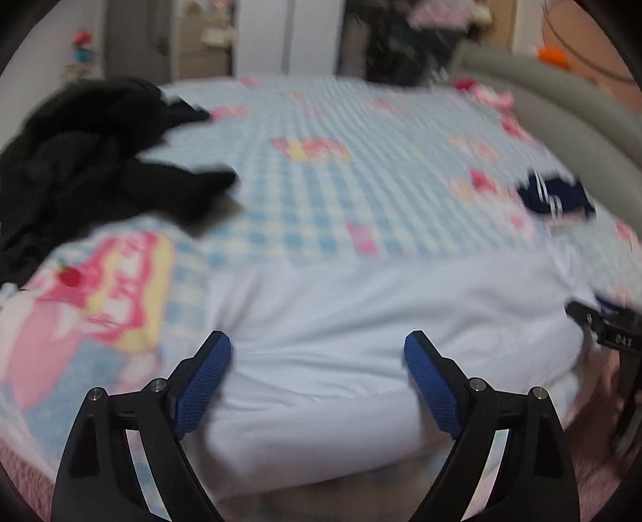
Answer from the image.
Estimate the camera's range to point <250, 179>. ~0.260 m
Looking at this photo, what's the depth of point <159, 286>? ~0.144 m
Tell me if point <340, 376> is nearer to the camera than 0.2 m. Yes
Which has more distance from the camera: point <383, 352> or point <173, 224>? Point <173, 224>
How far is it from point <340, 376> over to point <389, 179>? ~0.256 m
